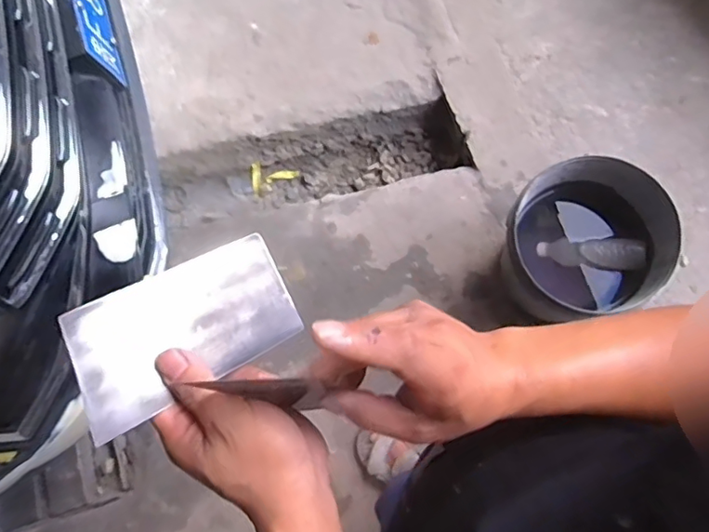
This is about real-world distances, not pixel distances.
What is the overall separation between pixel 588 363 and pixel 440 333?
4.34 inches

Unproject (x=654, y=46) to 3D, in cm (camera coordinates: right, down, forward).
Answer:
(86.6, -63.2, 152.6)

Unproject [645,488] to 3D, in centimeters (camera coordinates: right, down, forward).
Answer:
(14.5, 11.1, 27.1)

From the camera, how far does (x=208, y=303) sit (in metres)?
0.346

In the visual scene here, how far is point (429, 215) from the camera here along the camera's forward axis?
1.410 metres

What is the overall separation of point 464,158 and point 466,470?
1.275 m

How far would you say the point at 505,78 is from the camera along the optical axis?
1.479m

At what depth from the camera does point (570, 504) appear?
0.297 meters

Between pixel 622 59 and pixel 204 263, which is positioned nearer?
pixel 204 263

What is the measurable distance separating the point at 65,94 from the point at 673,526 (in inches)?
39.31

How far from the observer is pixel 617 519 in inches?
10.68

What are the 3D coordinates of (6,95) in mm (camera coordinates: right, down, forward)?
(-478, -236, 767)

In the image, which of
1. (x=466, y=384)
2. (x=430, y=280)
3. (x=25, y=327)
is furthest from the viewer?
(x=430, y=280)

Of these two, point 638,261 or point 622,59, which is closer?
point 638,261

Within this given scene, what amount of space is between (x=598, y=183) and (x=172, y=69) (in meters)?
1.221

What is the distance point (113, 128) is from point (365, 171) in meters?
0.793

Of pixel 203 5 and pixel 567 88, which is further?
pixel 203 5

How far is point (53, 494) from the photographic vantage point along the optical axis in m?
1.447

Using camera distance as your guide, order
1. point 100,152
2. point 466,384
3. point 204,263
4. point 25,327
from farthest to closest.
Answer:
point 100,152, point 25,327, point 204,263, point 466,384

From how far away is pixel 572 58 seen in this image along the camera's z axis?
1479 mm

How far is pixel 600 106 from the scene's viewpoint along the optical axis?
146.4cm

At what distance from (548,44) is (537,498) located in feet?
4.760

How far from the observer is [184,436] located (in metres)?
0.321
